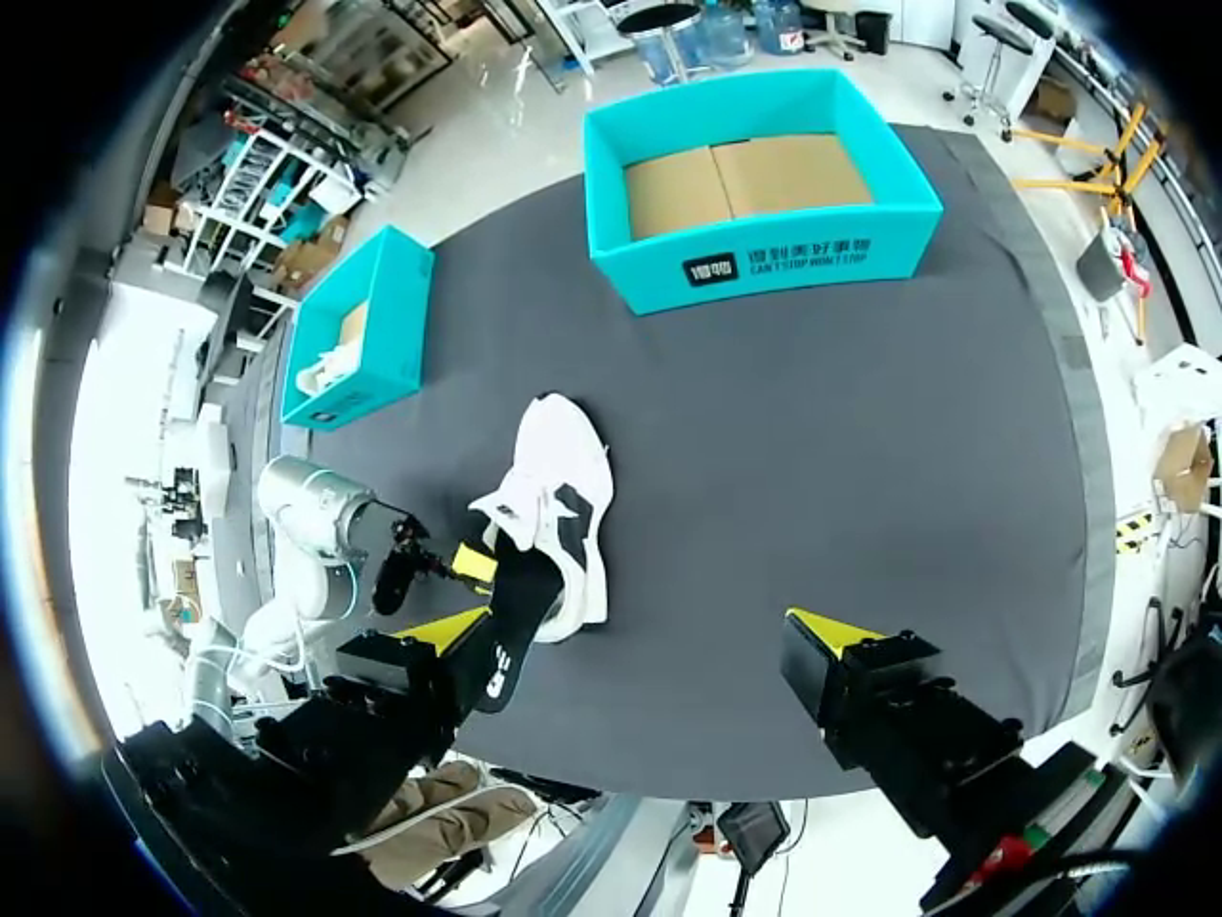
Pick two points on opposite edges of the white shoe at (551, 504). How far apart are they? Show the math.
Physical size: about 24.2 cm
Opposite edges: (517, 436), (606, 616)
Size in the image = sqrt((606 - 517)^2 + (616 - 436)^2) = 201 px
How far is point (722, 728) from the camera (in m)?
0.414
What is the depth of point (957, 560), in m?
0.345
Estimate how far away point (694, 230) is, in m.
0.328
